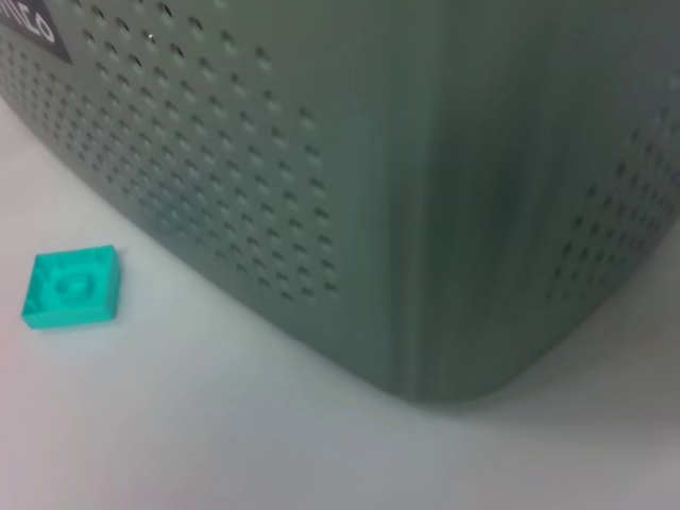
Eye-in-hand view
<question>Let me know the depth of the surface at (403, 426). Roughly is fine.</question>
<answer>around 21 cm</answer>
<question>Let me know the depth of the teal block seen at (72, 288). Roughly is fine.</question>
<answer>around 25 cm</answer>
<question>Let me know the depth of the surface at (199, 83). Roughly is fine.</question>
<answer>around 15 cm</answer>
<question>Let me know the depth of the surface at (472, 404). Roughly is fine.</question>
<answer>around 22 cm</answer>
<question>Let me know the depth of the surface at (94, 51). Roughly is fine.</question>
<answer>around 18 cm</answer>
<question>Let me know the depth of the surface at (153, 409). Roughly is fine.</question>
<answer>around 23 cm</answer>
